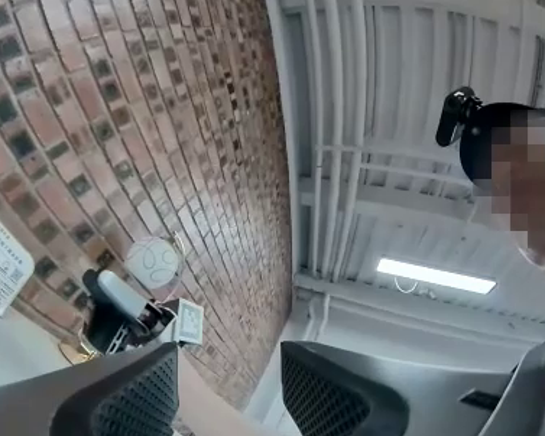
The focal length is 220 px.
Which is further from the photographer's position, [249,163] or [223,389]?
[223,389]

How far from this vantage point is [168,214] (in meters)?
0.661

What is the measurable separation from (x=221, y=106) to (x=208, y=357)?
4.200ft

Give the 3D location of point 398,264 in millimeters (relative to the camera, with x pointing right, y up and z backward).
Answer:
(1160, -410, -1895)

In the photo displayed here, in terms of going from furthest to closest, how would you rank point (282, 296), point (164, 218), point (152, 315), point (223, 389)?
point (282, 296) > point (223, 389) > point (164, 218) > point (152, 315)

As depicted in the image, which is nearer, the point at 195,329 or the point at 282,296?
the point at 195,329

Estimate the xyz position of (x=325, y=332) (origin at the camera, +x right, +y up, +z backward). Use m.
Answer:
(0.756, -1.520, -2.718)

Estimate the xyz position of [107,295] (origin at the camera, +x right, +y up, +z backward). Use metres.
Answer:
(-0.209, -0.099, -0.221)

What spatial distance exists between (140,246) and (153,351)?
466 millimetres

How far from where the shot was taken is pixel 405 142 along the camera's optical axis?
150.9 centimetres

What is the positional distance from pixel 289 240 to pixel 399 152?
3.982ft

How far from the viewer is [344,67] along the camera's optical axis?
1254mm

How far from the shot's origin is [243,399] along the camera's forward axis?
6.268 ft

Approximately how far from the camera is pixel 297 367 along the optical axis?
0.079 metres

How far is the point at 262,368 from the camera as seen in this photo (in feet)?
7.705

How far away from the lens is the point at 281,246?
6.316 feet

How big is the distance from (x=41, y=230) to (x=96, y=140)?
24.2 centimetres

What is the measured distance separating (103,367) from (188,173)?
2.422 feet

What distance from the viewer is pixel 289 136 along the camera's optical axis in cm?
147.6

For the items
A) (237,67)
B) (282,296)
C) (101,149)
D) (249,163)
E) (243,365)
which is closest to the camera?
(101,149)

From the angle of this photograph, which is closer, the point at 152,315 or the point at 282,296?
the point at 152,315

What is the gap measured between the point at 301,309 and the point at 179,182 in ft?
9.627

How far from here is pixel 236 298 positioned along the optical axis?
125.7 centimetres
